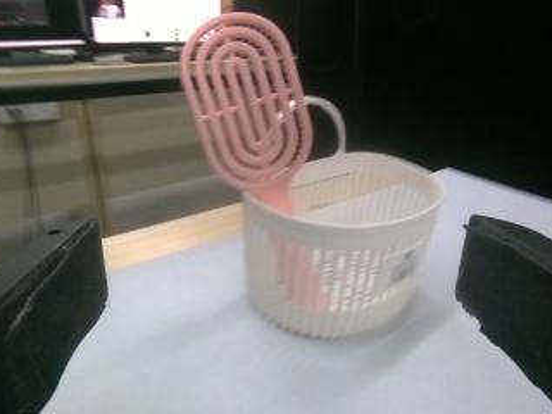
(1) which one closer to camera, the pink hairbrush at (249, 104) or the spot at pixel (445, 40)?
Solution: pink hairbrush at (249, 104)
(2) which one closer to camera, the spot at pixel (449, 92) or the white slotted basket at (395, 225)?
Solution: white slotted basket at (395, 225)
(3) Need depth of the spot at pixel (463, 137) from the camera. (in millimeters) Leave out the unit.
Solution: 1069
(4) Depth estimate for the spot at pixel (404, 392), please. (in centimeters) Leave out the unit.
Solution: 24.6
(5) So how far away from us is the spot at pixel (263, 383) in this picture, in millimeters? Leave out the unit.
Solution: 241
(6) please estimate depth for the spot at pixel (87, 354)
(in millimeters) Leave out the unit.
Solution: 249
